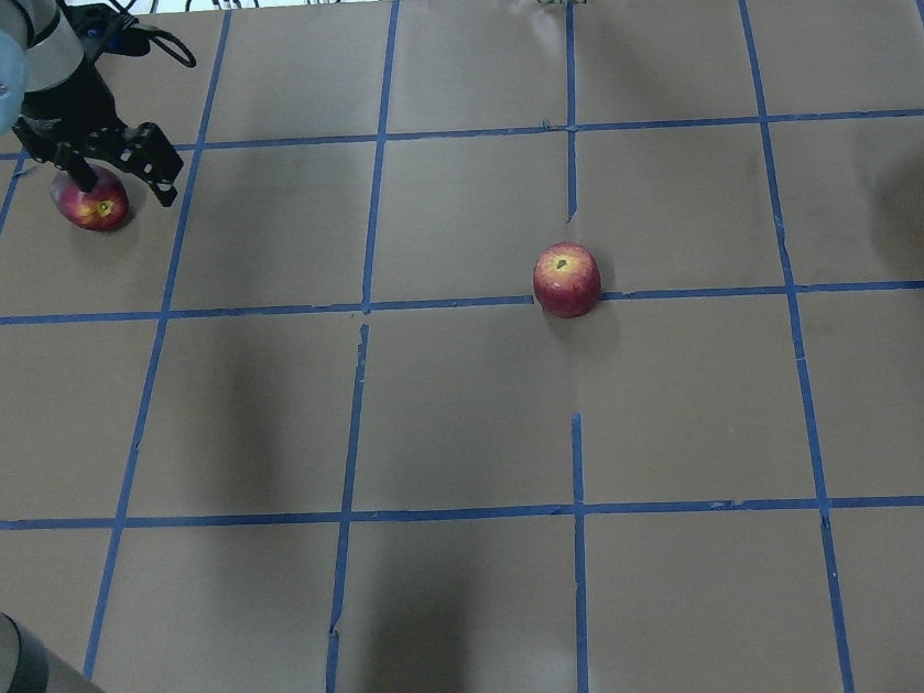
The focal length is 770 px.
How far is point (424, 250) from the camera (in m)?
0.923
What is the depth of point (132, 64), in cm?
107.1
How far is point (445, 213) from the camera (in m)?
0.944
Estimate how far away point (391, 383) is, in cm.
85.4
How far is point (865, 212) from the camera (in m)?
0.908
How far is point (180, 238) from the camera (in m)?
0.947
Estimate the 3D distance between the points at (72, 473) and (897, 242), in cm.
95.6
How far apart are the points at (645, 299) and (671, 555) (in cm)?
28.0
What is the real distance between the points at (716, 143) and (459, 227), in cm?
33.5
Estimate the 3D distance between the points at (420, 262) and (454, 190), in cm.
10.6
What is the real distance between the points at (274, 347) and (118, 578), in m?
0.278
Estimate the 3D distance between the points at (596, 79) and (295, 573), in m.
0.692
